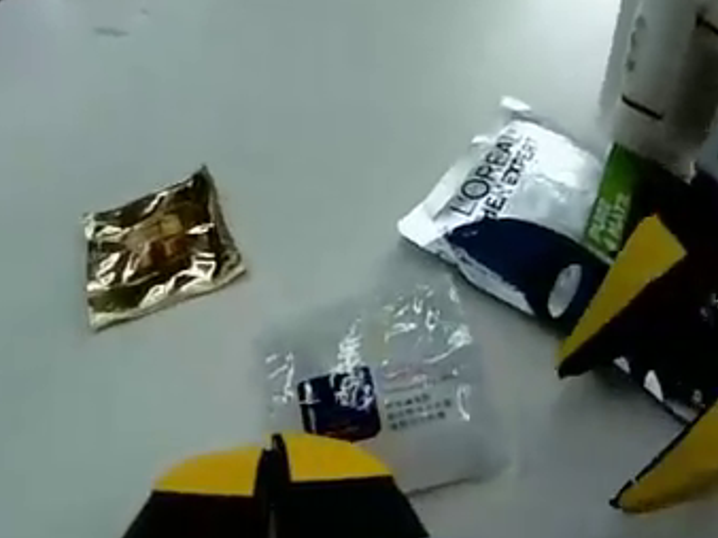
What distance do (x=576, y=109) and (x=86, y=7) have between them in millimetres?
517

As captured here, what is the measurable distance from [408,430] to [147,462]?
0.080 meters

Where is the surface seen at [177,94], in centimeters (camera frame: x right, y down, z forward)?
(-10.6, -10.5, 23.9)

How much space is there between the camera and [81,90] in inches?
10.03

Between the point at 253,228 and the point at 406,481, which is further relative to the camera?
the point at 253,228

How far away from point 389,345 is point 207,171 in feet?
0.375

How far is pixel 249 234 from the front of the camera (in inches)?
6.78

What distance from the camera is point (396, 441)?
126mm

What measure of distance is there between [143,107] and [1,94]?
0.612 feet

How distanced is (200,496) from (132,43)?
0.351m

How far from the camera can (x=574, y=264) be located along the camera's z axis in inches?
6.25

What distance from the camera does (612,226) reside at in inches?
6.63

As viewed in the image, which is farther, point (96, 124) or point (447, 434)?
point (96, 124)

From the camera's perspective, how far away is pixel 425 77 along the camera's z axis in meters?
0.240

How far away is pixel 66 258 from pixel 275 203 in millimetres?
96

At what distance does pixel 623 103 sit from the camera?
0.180 meters

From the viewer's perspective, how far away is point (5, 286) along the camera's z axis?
155 mm

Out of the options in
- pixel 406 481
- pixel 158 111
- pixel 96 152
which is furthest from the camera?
pixel 158 111

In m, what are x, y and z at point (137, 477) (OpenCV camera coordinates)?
(-0.064, 0.066, 0.115)

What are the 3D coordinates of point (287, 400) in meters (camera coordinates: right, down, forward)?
(-0.021, 0.041, 0.133)

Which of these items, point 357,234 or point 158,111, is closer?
point 357,234

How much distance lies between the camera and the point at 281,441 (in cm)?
10.4

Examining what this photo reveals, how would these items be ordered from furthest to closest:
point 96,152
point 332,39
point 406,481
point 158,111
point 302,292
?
point 332,39, point 158,111, point 96,152, point 302,292, point 406,481
